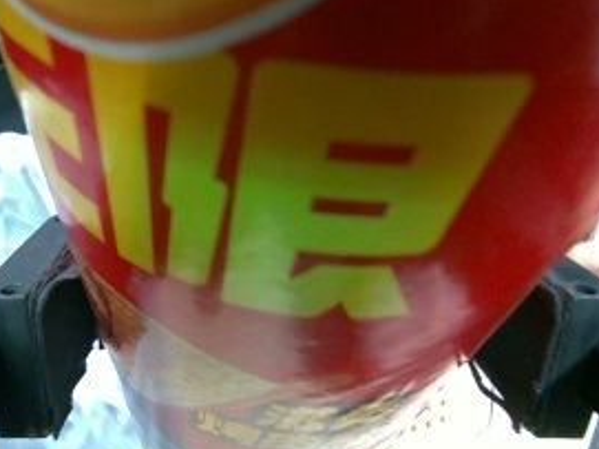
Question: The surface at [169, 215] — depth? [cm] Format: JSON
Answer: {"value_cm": 4}

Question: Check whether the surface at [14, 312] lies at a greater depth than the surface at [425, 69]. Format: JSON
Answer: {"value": true}

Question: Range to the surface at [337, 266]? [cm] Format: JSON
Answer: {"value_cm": 5}

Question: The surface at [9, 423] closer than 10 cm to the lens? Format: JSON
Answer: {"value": true}

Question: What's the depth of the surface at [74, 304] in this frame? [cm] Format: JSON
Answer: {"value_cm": 7}

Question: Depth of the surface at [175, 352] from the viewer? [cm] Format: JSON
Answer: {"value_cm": 6}

